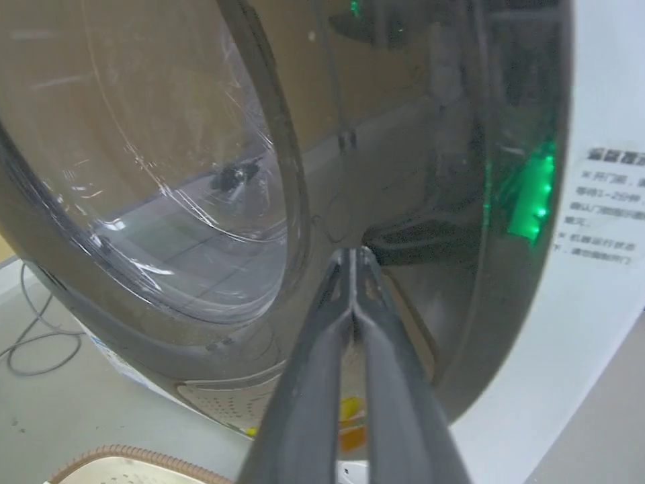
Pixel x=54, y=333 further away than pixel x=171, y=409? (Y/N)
Y.

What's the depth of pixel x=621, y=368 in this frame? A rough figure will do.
53 cm.

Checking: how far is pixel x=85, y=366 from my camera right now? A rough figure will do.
67 cm.

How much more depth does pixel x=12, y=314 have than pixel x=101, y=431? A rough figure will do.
27 cm.

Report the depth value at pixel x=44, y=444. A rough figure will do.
55 cm.

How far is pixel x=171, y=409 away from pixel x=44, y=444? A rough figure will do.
21 cm.

